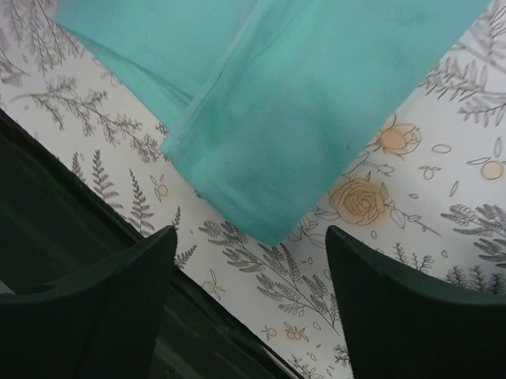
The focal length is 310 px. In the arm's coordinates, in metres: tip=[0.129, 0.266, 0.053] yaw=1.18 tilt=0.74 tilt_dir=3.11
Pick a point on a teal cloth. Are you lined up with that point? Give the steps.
Teal cloth: pixel (269, 91)
Spot straight below the gripper: (267, 216)
Error right in the picture ≈ -0.001 m
Error up in the picture ≈ 0.070 m
Picture right, in the arm's axes = (cos(yaw), sin(yaw)) = (cos(1.18), sin(1.18)) = (0.381, 0.925)
Picture up, in the arm's axes = (-sin(yaw), cos(yaw)) = (-0.925, 0.381)
Move = error right × picture right + error up × picture up = -0.001 × (0.381, 0.925) + 0.070 × (-0.925, 0.381) = (-0.065, 0.026) m
Goal = tip + move = (0.129, 0.266) + (-0.065, 0.026) = (0.064, 0.292) m
Length of the move = √((-0.065)² + 0.026²) = 0.070 m
Lined up (within 0.02 m)? 0.070 ≥ 0.02, so no
